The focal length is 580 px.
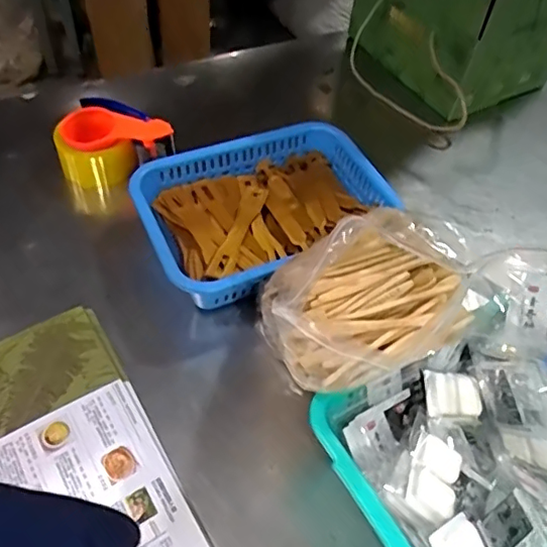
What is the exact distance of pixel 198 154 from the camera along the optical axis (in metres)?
0.799

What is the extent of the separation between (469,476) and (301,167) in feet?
1.609

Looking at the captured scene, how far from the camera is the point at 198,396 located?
650 millimetres

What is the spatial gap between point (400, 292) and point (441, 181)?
0.432 metres

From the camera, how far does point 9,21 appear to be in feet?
8.151

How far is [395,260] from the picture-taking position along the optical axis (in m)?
0.559

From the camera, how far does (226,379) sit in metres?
0.668

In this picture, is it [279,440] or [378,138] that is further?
[378,138]

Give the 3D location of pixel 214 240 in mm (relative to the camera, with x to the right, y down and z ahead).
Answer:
(-75, -41, 727)

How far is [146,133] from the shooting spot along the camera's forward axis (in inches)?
33.69

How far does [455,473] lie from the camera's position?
0.521m

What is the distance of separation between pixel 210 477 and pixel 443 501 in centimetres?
23.8

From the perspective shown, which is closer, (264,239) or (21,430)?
(21,430)

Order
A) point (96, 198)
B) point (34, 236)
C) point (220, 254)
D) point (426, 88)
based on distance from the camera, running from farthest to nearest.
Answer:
1. point (426, 88)
2. point (96, 198)
3. point (34, 236)
4. point (220, 254)

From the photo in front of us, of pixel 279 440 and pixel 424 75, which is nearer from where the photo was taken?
pixel 279 440

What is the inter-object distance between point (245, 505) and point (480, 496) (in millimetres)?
231

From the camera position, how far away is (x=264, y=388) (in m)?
0.677

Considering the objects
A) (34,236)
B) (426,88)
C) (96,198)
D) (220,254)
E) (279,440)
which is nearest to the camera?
(279,440)

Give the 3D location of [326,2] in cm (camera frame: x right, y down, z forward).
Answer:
(23.1, -118.2, 250.9)

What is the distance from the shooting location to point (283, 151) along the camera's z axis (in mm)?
843

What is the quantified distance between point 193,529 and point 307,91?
4.953 ft

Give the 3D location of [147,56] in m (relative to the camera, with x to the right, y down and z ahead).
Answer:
(-0.522, -0.903, 2.389)

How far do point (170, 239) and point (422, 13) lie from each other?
23.04 inches
